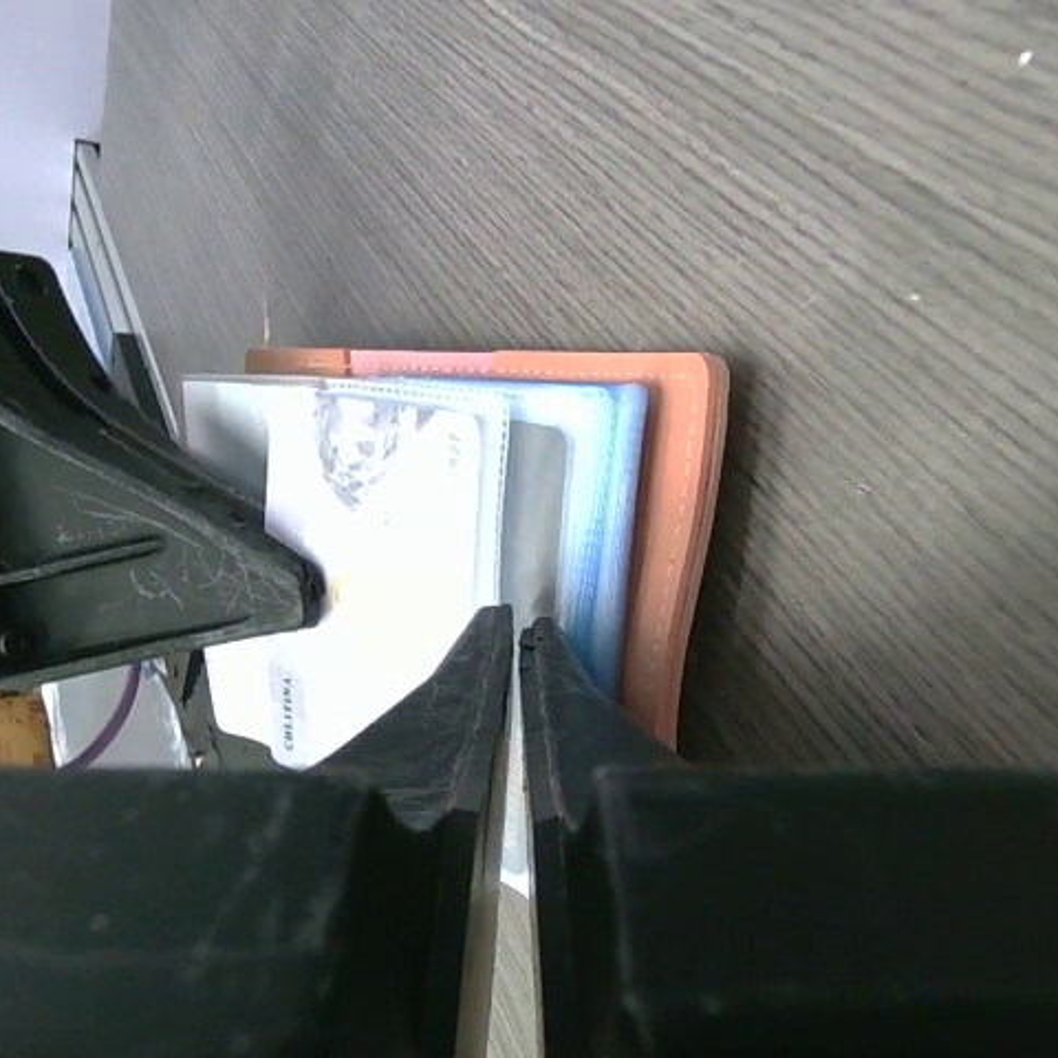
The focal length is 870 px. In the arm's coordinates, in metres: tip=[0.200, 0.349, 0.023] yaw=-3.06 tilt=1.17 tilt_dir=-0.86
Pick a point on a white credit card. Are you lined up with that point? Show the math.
White credit card: pixel (384, 541)
Where the gripper would land if lowered vertically: (574, 626)
Error right in the picture ≈ -0.031 m
Error up in the picture ≈ 0.015 m
Picture right, in the arm's axes = (cos(yaw), sin(yaw)) = (cos(-3.06), sin(-3.06)) = (-0.997, -0.082)
Picture up, in the arm's axes = (-sin(yaw), cos(yaw)) = (0.082, -0.997)
Move = error right × picture right + error up × picture up = -0.031 × (-0.997, -0.082) + 0.015 × (0.082, -0.997) = (0.032, -0.012) m
Target = tip + move = (0.200, 0.349) + (0.032, -0.012) = (0.232, 0.337) m
Distance to move = √(0.032² + (-0.012)²) = 0.034 m
Lined up (within 0.02 m)? 0.034 ≥ 0.02, so no
